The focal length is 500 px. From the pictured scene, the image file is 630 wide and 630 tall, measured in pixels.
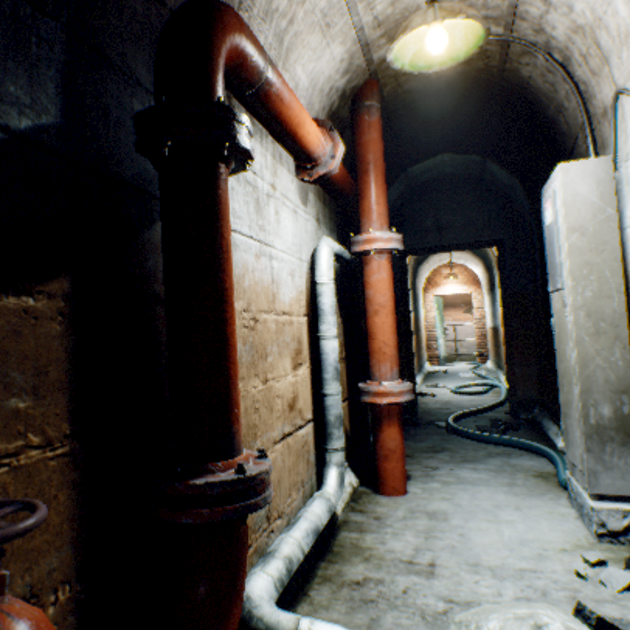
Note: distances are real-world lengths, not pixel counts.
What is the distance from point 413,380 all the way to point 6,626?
6249mm

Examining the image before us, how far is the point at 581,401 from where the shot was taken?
2826 mm

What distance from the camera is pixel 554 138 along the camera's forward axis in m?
3.98

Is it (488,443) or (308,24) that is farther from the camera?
(488,443)

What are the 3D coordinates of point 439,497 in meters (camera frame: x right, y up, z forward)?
(0.82, -1.23, 3.49)

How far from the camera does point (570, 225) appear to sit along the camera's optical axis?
2856mm

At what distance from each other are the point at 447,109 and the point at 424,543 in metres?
3.62

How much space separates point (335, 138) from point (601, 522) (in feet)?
8.17

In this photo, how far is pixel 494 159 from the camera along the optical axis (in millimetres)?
5574

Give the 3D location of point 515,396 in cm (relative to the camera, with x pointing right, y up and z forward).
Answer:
(239, -99, 640)

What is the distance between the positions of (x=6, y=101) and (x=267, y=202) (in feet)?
5.27

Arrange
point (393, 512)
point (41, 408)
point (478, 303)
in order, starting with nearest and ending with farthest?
1. point (41, 408)
2. point (393, 512)
3. point (478, 303)

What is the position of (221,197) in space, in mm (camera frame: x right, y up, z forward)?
(-291, 355, 1483)

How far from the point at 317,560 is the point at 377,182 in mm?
2466

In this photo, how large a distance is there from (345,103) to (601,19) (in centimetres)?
154

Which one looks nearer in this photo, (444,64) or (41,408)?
(41,408)

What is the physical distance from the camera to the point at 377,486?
3560 millimetres

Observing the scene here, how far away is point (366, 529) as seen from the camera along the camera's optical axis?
2932mm

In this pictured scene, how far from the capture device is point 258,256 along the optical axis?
233 cm

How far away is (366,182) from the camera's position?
359cm

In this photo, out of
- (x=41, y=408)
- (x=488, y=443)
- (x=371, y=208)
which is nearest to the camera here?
(x=41, y=408)

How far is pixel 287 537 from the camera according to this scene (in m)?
2.13
